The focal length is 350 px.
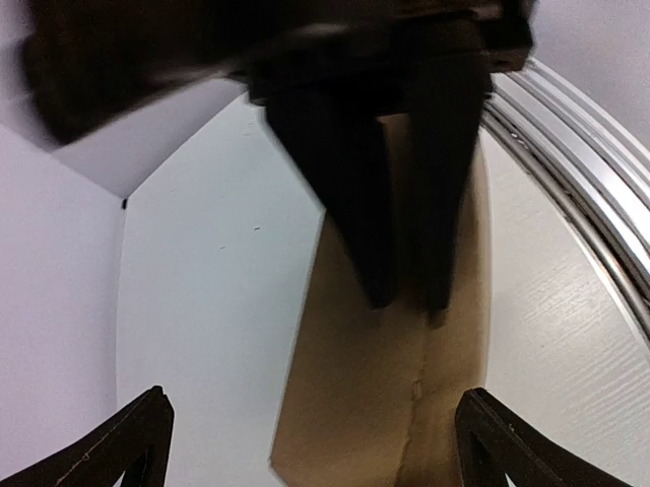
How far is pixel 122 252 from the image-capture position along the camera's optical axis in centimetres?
71.3

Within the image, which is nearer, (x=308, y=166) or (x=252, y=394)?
(x=308, y=166)

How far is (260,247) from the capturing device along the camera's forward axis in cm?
45.8

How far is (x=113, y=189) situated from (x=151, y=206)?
0.726ft

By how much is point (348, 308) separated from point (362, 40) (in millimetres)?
101

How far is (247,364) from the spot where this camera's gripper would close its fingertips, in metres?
0.321

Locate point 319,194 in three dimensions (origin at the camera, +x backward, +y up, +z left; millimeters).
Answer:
(-105, 13, -1)

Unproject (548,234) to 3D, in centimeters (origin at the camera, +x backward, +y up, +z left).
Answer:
(-26.4, 0.2, -21.0)

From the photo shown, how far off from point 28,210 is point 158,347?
1.422 feet

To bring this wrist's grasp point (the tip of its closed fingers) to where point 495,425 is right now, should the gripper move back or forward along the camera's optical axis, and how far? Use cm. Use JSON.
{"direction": "back", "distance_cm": 1.9}

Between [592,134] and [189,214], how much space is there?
612 millimetres

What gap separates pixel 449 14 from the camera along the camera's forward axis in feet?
0.238

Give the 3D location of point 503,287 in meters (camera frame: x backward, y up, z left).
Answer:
(-0.271, -0.044, -0.164)

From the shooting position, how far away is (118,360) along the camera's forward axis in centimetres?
55.2

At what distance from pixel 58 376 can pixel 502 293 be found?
67.0cm

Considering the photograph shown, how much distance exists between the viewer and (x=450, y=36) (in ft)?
0.240

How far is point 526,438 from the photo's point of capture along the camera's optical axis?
0.062 metres

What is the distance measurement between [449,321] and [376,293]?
0.105ft

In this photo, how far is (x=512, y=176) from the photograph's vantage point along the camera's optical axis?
307 mm

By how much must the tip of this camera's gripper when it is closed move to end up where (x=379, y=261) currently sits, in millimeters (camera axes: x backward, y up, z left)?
(-20, 45, -21)

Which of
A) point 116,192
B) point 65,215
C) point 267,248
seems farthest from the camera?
point 116,192

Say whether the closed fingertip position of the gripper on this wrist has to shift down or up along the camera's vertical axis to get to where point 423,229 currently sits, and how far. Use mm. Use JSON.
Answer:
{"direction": "up", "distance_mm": 55}

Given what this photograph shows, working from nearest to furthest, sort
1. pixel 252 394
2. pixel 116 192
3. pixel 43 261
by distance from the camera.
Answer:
pixel 252 394, pixel 43 261, pixel 116 192

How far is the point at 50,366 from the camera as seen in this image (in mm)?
453

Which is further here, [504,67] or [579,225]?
[579,225]

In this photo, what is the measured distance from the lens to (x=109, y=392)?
53.2 centimetres

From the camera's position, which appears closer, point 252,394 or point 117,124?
point 252,394
